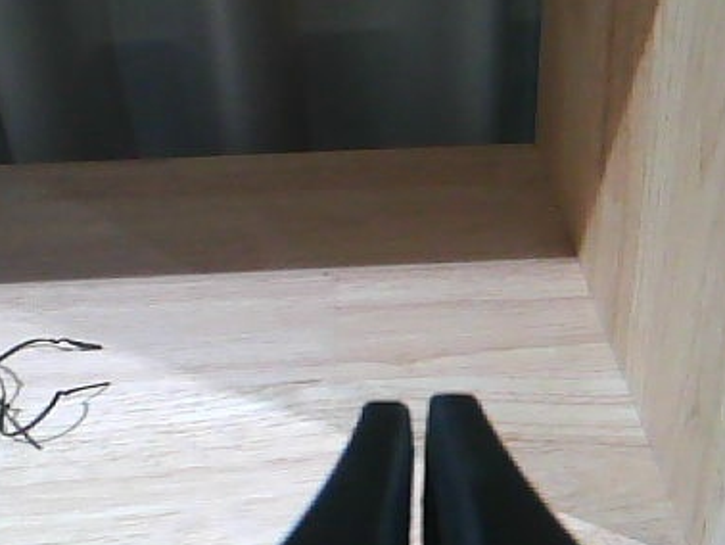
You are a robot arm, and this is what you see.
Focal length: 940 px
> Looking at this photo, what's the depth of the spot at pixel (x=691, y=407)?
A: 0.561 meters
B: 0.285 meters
B: 0.285 meters
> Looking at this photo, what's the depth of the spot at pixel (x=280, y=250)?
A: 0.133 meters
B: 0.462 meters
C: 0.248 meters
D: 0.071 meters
B: 0.462 meters
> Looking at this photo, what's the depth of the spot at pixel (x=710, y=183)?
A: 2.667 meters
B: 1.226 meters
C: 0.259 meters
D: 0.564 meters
C: 0.259 meters
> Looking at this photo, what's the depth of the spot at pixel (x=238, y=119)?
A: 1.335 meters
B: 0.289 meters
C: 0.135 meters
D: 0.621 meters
D: 0.621 meters
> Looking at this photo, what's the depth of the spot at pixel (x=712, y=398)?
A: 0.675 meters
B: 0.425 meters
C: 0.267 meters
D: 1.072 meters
C: 0.267 meters
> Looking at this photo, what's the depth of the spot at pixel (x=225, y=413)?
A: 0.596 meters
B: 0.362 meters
B: 0.362 meters
